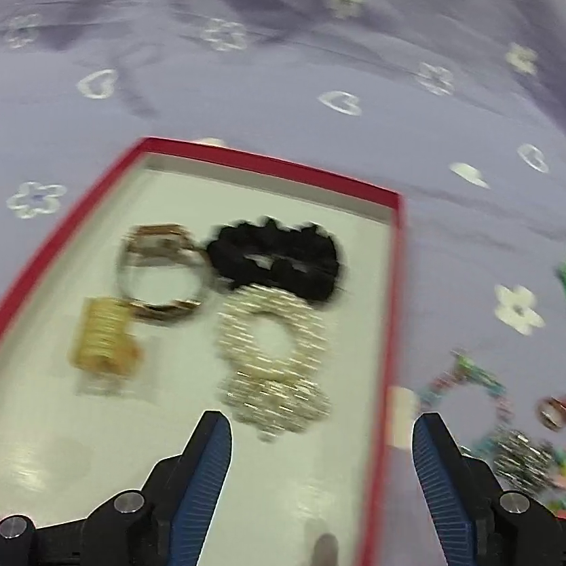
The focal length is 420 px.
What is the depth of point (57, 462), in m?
0.165
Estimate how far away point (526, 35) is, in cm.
40.6
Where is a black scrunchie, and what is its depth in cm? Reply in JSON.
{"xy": [297, 260], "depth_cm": 25.8}
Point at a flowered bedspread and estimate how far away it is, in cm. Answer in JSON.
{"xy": [157, 5], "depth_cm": 31.9}
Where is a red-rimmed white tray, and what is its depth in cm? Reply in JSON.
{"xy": [29, 440], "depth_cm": 16.7}
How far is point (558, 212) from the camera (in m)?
0.387
